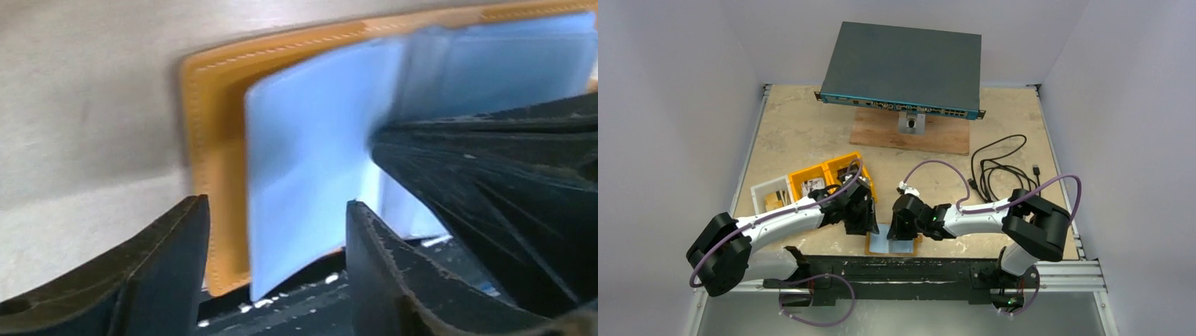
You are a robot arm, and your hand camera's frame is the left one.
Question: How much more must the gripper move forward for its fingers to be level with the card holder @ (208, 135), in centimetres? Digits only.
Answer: 2.1

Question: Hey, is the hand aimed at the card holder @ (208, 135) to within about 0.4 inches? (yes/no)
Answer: No.

